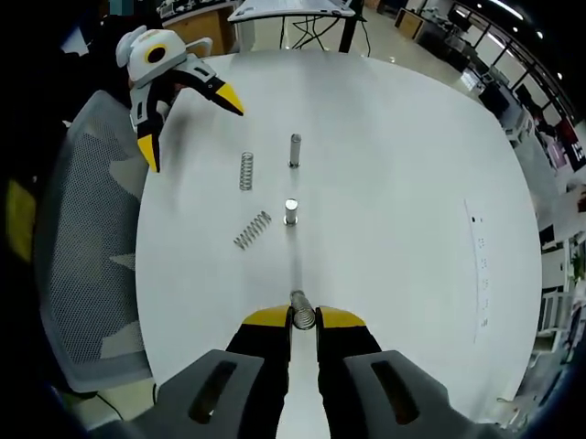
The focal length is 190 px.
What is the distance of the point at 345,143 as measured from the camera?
0.276 meters

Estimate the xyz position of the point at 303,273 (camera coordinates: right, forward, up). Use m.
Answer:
(0.004, 0.222, -0.060)

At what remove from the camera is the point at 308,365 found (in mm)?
192

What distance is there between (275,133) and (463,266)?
385 millimetres

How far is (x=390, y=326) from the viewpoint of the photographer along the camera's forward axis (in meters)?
0.210

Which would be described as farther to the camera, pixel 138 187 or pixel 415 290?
pixel 138 187

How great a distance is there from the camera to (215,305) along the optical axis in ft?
0.671

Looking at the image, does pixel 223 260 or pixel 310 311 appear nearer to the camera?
pixel 310 311

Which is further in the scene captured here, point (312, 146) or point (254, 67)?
point (254, 67)

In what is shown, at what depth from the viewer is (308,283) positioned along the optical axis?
22.0 cm

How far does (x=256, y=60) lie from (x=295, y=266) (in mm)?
463

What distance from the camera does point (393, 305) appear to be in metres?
0.218

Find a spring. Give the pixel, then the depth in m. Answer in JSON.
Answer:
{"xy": [301, 314], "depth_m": 0.117}

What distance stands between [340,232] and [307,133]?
0.526 ft

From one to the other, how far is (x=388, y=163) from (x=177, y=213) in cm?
32.3

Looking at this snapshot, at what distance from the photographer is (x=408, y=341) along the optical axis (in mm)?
204

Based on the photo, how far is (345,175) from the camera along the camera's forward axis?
0.260 m

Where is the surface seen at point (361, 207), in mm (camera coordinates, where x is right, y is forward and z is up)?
(82, 249, 21)
